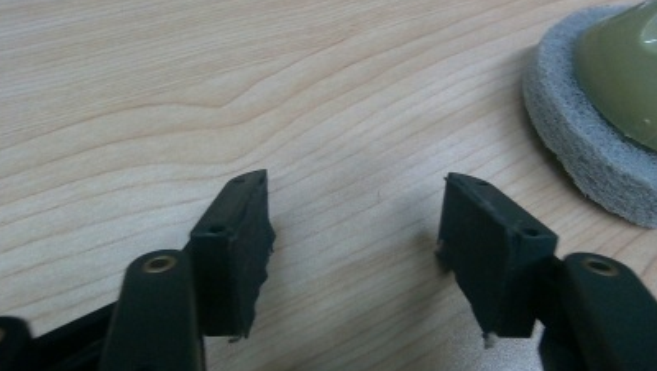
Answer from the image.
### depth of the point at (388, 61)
About 144 millimetres.

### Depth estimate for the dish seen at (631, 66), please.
About 100 millimetres.

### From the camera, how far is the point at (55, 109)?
About 131 millimetres.

